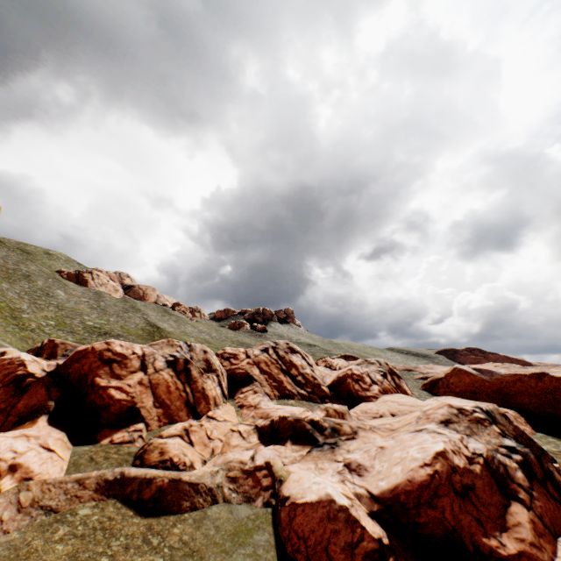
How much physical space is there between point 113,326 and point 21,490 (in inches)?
1714

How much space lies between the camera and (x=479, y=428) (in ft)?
61.3

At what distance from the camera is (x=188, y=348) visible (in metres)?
31.6

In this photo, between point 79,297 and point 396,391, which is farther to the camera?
point 79,297

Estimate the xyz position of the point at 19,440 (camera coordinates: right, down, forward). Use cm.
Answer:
(-1566, 961, 1684)

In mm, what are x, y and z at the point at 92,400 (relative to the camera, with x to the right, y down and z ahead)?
(-14810, 9424, 22094)

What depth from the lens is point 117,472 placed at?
53.2 ft

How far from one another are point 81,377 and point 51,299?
4382 centimetres

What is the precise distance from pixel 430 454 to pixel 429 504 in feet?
7.62

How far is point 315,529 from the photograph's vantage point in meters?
13.4

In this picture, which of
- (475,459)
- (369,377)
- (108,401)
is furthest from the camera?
(369,377)

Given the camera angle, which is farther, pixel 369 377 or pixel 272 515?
pixel 369 377

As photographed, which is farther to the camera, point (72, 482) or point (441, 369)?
point (441, 369)

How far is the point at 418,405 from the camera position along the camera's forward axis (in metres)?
34.0

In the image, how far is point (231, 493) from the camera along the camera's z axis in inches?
645

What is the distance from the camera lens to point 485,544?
1262 centimetres

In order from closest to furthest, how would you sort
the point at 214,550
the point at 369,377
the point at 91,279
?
1. the point at 214,550
2. the point at 369,377
3. the point at 91,279

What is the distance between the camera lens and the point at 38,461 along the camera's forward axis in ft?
52.6

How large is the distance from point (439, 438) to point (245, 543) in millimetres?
11861

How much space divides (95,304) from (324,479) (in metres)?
64.1

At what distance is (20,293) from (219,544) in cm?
5959

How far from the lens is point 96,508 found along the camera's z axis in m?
14.3

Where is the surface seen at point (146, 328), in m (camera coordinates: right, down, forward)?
(-27.37, 9.78, 57.44)
